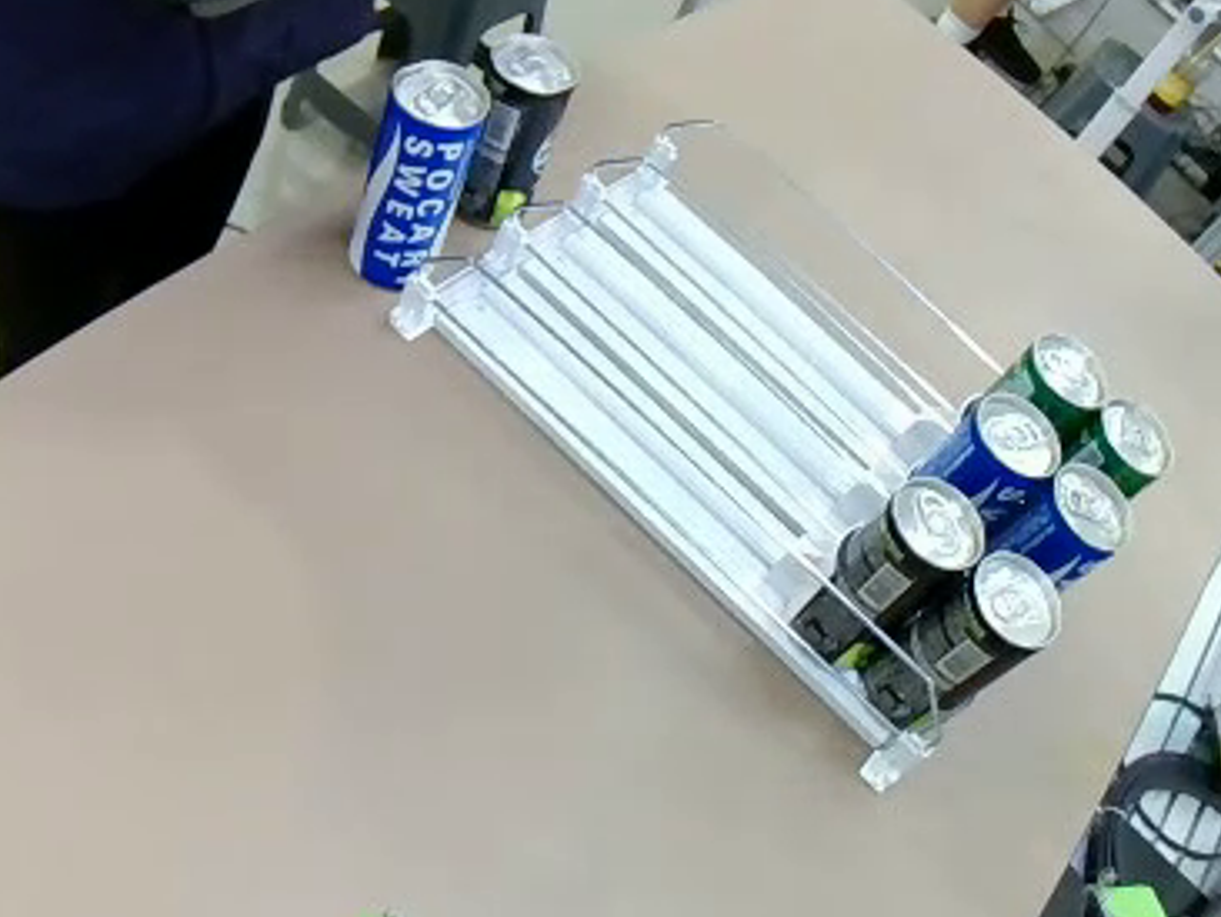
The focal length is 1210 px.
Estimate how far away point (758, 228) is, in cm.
81.3
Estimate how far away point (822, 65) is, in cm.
94.8
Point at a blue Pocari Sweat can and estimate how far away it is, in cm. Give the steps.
Pixel: (999, 458)
Opposite edges: (958, 427), (1038, 493)
Size in pixels = √((1038 − 958)² + (493 − 427)²) = 104 px
Real size ≈ 5.3 cm
Distance = focal length × real size ÷ size in pixels = 1210 × 5.3 ÷ 104 = 61.7 cm
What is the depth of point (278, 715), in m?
0.538
